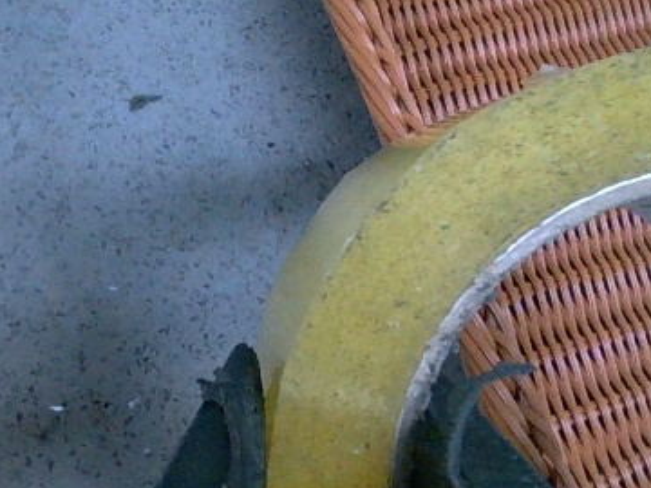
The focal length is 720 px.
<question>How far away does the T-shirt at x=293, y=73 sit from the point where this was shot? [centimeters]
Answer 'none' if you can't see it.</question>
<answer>none</answer>
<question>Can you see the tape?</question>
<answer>Yep.</answer>
